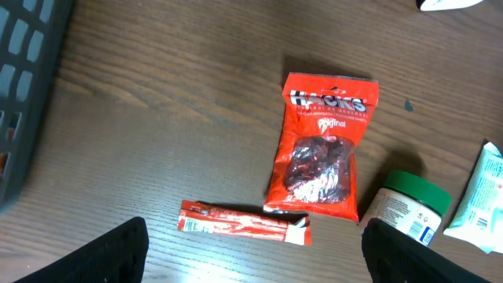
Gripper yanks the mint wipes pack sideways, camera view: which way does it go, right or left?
left

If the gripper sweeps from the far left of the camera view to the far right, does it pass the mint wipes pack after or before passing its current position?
after

